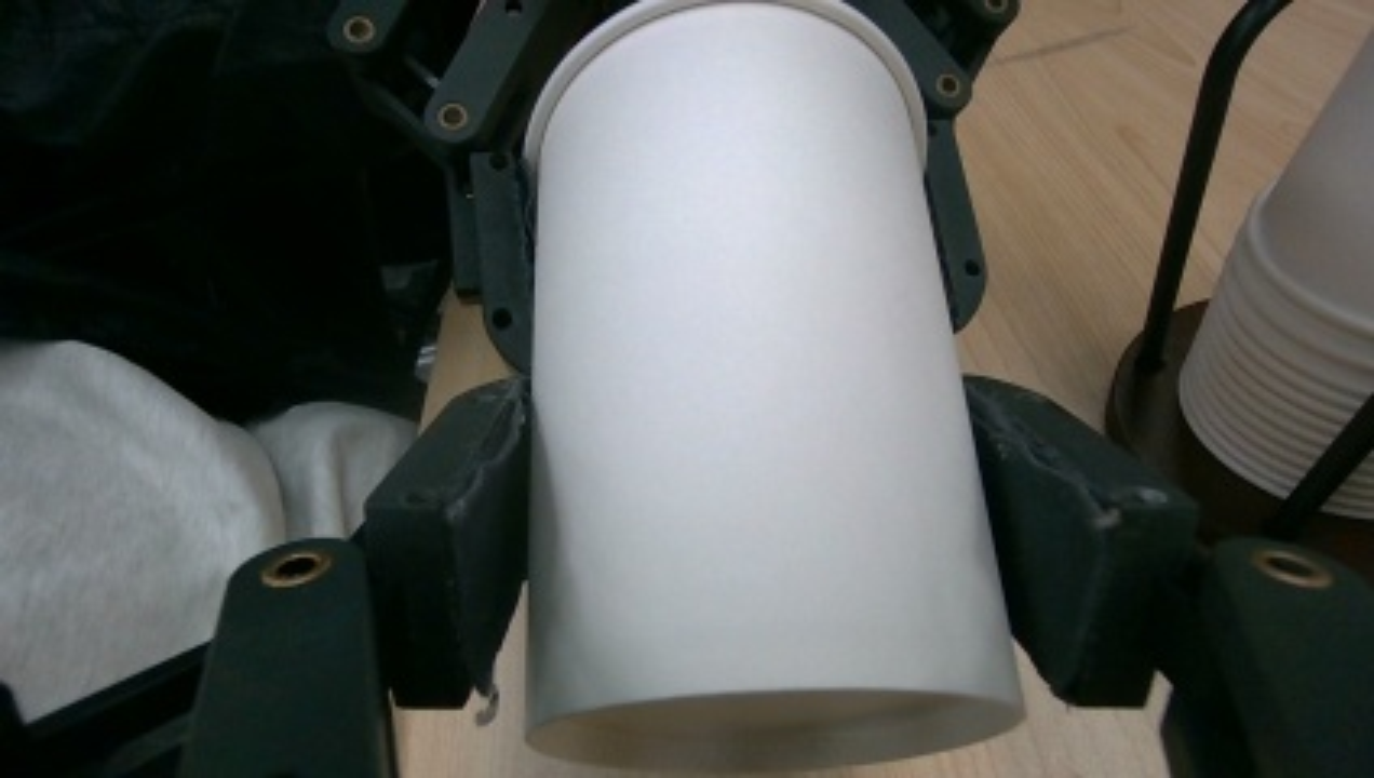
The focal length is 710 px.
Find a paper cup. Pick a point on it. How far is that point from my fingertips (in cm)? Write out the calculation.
Where the fingertips would meet: pixel (741, 429), depth ≈ 11.2 cm
Paper cup: pixel (769, 620), depth ≈ 6.2 cm
Ahead = object depth − fingertip depth = 6.2 − 11.2 = -5.0 cm
Right of the fingertips ≈ -0.1 cm
Down from the fingertips ≈ 1.4 cm
Total distance = √(ahead² + right² + down²) = √((-5.0)² + (-0.1)² + 1.4²) = 5.2 cm
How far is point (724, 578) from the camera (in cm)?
6.4
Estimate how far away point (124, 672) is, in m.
0.224
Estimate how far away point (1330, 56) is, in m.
0.331
